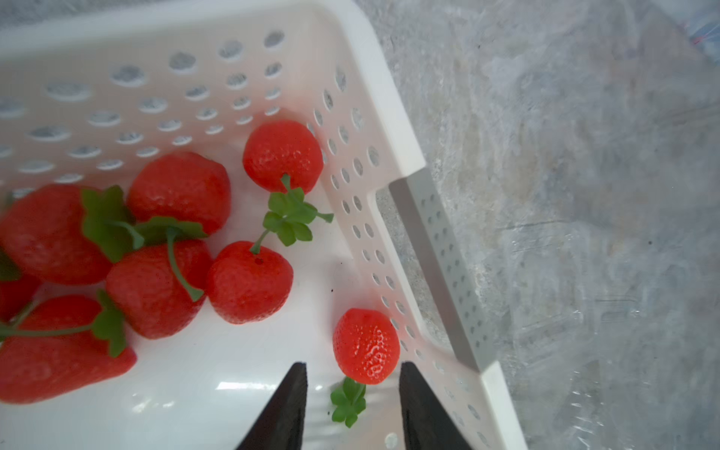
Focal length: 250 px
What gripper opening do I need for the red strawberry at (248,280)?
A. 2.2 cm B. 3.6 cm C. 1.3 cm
B.

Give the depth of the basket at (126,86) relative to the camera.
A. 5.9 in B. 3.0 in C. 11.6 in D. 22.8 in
B.

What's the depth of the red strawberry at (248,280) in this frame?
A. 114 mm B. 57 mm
A.

